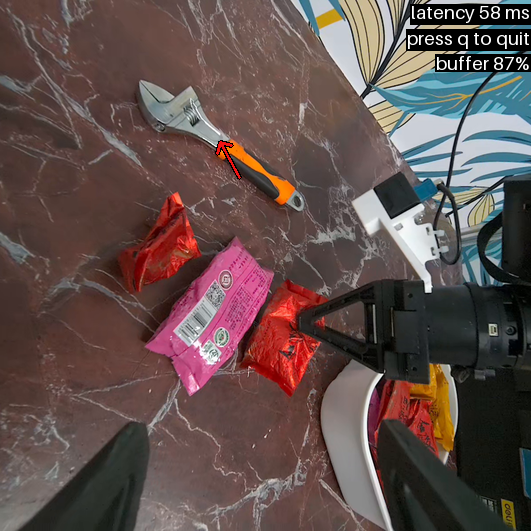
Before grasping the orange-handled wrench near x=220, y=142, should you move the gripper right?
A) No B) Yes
A
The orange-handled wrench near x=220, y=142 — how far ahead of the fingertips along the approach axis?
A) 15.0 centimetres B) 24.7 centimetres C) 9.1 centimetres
B
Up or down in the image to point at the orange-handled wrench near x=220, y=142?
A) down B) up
B
